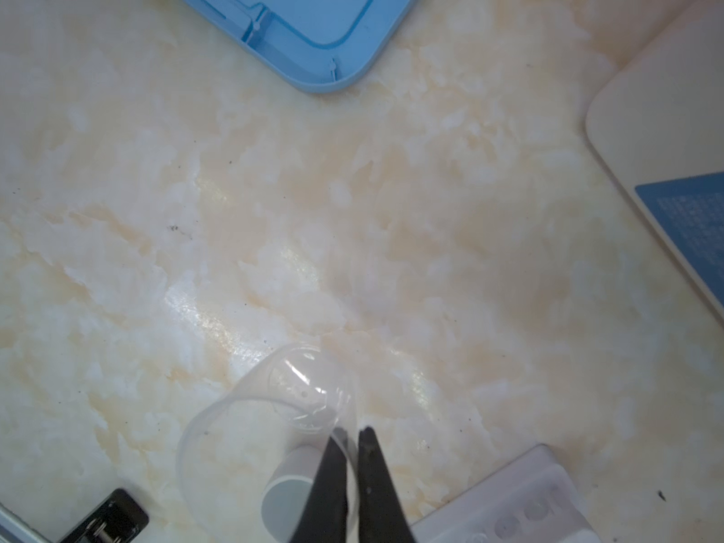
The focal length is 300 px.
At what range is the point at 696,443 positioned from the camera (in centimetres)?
20.5

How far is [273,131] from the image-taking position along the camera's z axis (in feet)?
0.62

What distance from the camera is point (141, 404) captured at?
0.20 meters

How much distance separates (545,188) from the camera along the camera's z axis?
0.627 ft

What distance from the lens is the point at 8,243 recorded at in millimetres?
195

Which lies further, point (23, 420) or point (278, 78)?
point (23, 420)

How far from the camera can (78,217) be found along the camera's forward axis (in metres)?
0.19

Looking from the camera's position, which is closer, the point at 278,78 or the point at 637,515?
the point at 278,78

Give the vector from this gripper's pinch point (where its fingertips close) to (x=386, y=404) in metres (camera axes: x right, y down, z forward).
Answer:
(0.021, 0.032, 0.110)

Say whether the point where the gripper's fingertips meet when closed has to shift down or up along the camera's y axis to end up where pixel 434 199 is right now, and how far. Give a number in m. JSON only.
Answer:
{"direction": "up", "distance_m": 0.093}

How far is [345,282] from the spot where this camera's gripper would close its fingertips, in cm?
11.2

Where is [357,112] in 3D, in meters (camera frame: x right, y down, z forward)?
(-0.003, -0.091, 0.187)

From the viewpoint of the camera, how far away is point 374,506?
0.210ft

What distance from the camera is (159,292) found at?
0.20 meters

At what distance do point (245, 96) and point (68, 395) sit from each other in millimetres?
227

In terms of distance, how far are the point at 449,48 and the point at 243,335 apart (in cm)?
21.1

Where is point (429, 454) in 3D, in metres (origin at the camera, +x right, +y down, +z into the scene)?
(0.045, 0.116, 0.207)

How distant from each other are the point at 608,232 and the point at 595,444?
129mm

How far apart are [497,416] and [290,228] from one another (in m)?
0.18

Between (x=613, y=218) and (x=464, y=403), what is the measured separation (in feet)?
0.47

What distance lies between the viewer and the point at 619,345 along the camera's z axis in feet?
0.66

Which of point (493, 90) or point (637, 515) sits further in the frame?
point (637, 515)

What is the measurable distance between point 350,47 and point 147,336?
0.712 ft

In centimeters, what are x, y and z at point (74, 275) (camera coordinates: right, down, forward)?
(-19.4, 0.2, 19.7)

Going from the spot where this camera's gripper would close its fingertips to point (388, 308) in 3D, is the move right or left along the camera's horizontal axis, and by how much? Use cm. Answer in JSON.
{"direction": "right", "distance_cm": 2.2}
